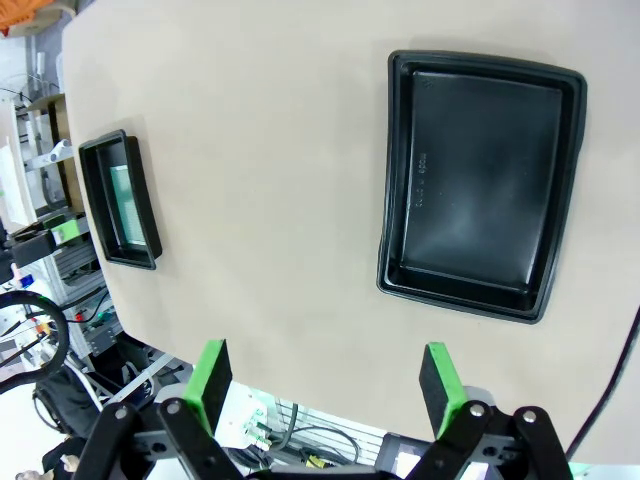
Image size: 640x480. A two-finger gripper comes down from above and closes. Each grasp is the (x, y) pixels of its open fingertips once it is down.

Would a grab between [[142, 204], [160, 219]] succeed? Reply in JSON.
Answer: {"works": true}

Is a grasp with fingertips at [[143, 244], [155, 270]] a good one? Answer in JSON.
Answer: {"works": true}

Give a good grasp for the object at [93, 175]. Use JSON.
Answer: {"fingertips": [[126, 237], [138, 271]]}

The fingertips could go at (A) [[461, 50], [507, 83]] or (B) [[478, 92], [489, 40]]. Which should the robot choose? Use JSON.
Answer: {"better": "B", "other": "too_narrow"}

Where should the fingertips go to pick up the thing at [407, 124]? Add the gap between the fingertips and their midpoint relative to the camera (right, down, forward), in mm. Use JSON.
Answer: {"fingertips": [[536, 196], [576, 204]], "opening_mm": 34, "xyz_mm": [177, -37, 225]}

